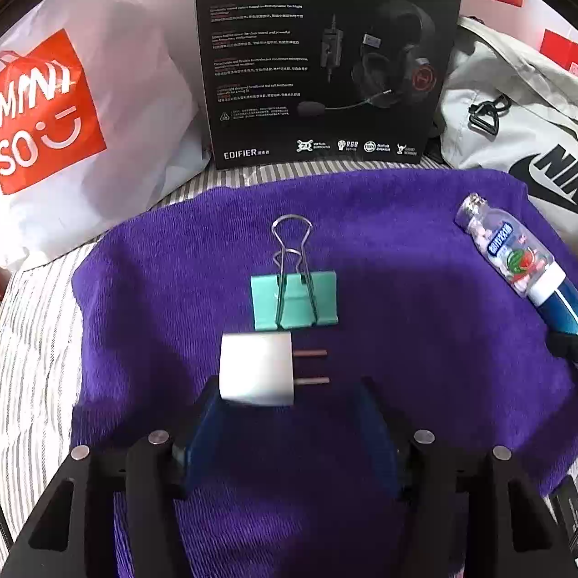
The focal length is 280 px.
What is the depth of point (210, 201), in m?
0.14
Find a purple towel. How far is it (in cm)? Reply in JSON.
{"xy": [409, 315], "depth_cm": 14.4}
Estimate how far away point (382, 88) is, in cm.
17.0
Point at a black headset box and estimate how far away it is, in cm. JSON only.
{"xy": [323, 78], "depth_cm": 16.1}
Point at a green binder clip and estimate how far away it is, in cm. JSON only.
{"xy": [292, 306], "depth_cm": 13.4}
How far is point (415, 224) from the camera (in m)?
0.18
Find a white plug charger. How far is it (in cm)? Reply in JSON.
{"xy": [256, 376], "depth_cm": 10.2}
